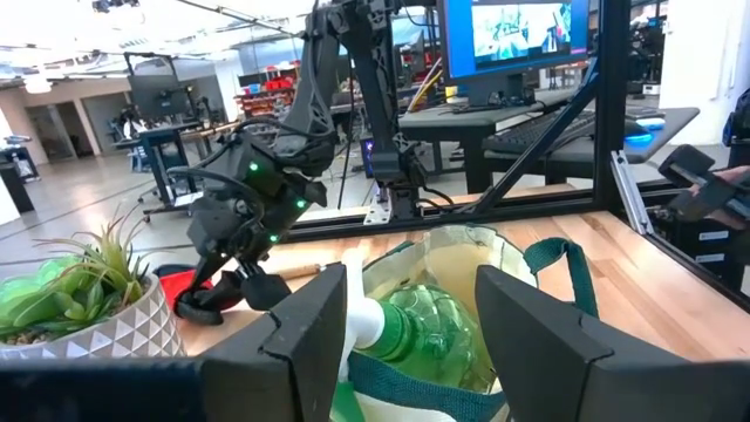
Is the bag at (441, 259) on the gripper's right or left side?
right
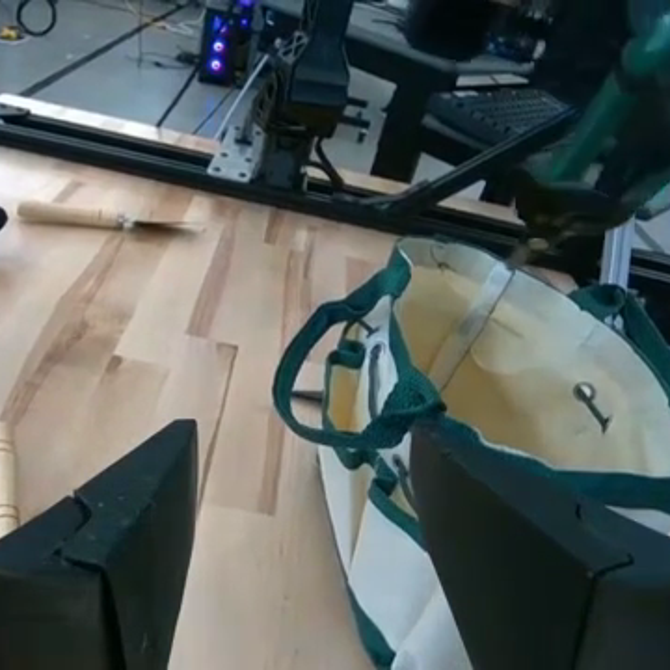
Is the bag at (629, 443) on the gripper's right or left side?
right
